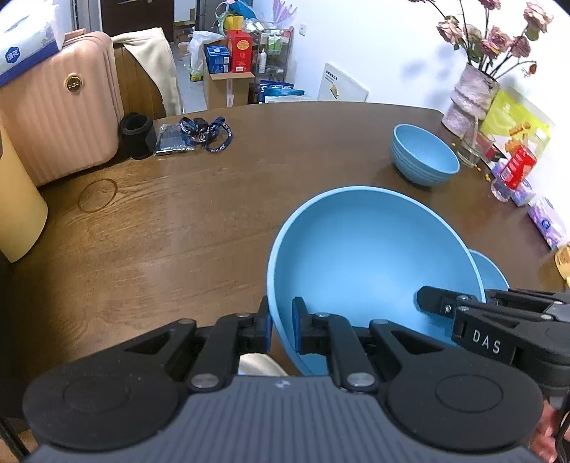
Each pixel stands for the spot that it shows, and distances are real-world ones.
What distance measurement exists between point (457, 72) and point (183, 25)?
4381mm

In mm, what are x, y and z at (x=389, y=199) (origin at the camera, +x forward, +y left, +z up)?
(193, -81, 29)

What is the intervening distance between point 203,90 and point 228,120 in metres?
1.93

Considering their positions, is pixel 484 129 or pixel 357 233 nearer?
pixel 357 233

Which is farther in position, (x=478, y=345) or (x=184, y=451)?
(x=478, y=345)

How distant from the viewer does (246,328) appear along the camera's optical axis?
0.332ft

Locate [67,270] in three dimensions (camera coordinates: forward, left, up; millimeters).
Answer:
(283, 311, -47)

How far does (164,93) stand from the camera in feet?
1.87

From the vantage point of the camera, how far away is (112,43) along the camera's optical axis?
307mm

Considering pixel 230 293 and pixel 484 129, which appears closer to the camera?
pixel 230 293

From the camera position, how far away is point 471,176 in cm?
56.6

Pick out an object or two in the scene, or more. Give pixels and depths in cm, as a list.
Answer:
- big blue bowl (371,256): 21.0 cm

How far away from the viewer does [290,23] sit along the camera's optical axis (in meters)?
1.58

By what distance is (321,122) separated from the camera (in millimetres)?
569

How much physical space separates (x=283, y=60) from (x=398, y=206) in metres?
2.13

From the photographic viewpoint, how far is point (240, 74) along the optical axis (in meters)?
1.62

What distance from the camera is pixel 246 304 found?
0.30m

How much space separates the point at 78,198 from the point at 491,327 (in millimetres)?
537
